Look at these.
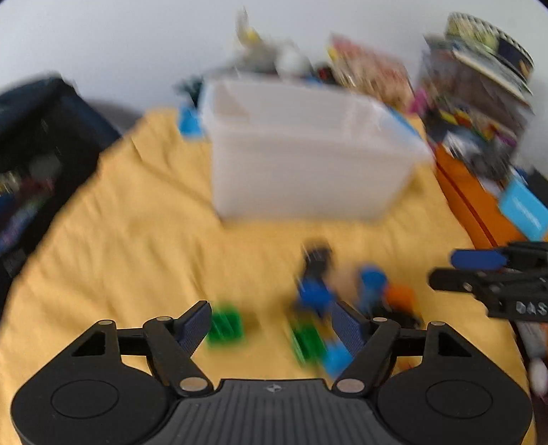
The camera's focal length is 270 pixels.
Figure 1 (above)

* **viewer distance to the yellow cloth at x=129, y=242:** 251 millimeters
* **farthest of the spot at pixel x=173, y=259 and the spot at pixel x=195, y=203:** the spot at pixel x=195, y=203
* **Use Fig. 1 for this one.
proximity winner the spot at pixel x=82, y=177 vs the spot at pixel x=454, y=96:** the spot at pixel x=454, y=96
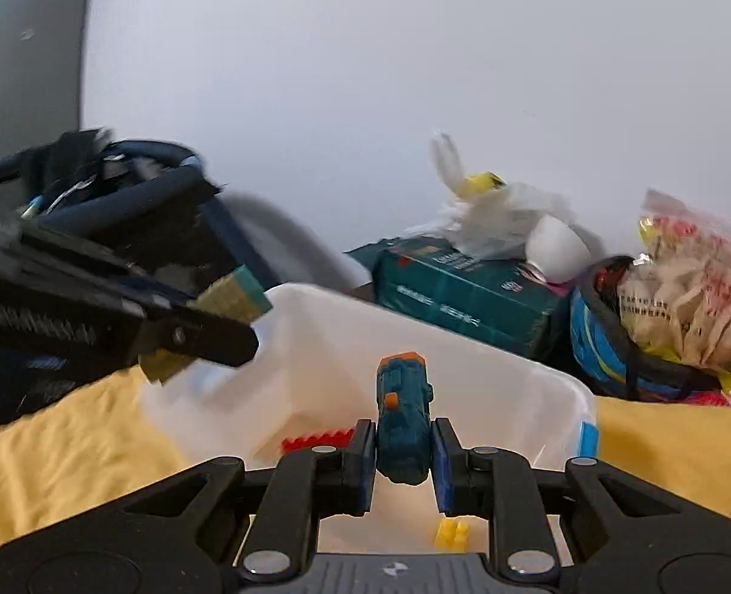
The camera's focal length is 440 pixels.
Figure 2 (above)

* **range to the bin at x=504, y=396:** 311 millimeters
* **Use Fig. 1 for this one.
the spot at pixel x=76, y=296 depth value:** 189 millimeters
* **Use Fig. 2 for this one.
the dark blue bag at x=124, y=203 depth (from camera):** 545 millimeters
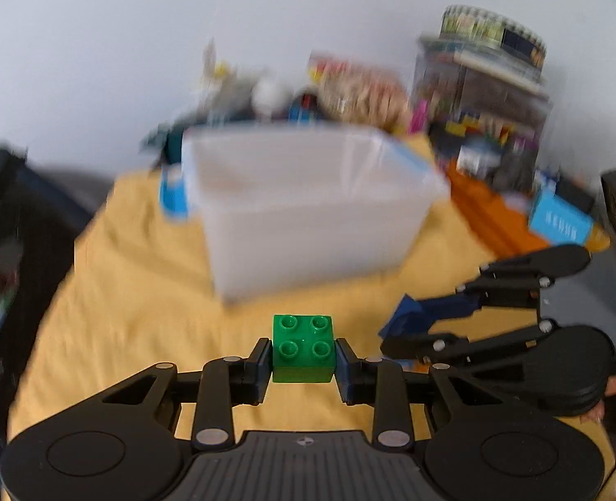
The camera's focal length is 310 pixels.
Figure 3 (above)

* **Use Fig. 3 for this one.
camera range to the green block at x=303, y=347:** 130 millimeters
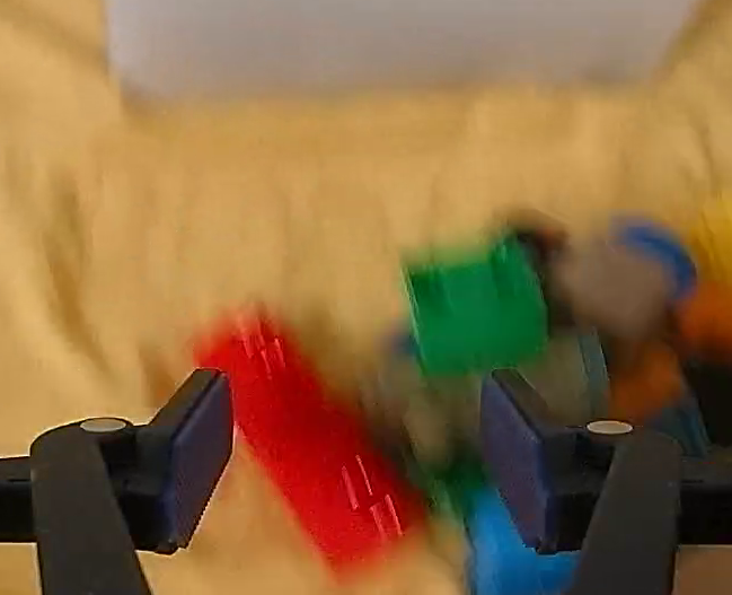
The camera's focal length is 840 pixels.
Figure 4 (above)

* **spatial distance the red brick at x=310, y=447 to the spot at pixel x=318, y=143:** 118 millimeters
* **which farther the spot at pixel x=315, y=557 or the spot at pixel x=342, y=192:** the spot at pixel x=342, y=192
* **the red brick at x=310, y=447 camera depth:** 195 millimeters
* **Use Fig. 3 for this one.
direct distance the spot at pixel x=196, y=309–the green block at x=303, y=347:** 184 millimeters
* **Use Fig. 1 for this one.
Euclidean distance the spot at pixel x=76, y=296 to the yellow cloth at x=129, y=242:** 83 millimeters
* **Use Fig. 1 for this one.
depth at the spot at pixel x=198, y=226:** 280 millimeters
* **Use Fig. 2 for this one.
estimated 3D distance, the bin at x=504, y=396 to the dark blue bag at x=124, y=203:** 531 millimeters
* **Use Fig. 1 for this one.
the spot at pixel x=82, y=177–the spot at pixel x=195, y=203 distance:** 572 millimeters
